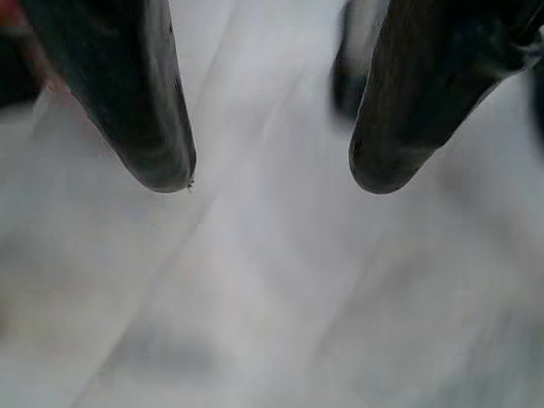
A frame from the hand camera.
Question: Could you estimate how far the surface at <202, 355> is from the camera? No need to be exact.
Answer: 62 cm

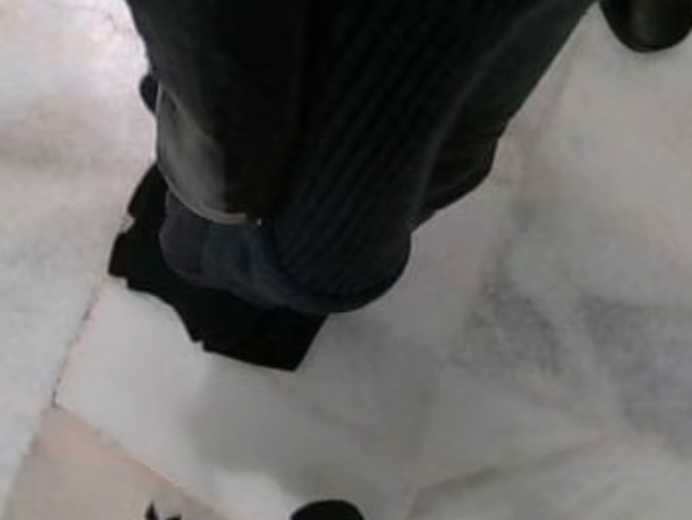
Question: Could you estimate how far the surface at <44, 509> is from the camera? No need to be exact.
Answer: 58 cm

